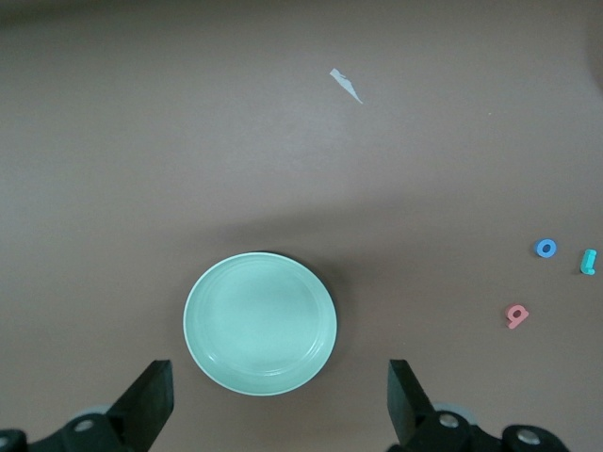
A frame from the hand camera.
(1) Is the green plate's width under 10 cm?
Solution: No.
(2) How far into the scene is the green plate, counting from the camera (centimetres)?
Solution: 49.0 cm.
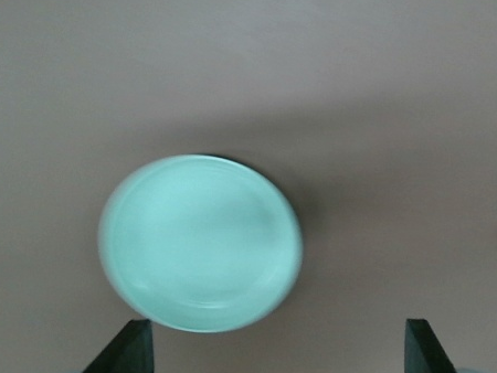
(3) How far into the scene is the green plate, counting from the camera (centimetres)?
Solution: 45.8 cm.
